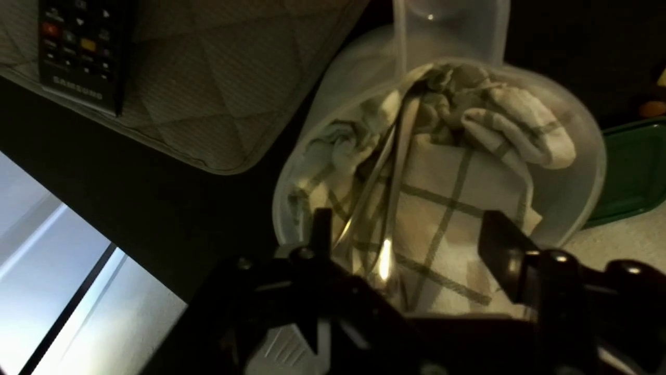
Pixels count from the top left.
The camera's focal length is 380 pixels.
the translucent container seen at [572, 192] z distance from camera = 16.7 cm
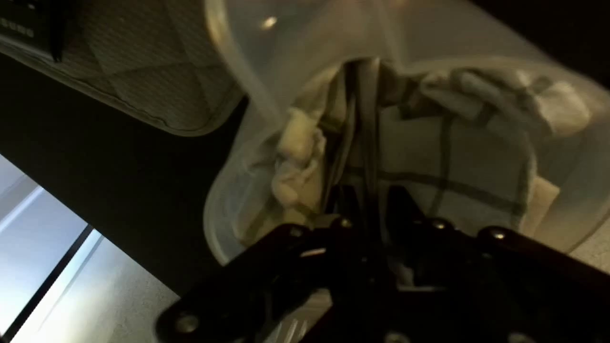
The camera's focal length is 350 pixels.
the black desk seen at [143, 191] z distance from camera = 27.7 cm
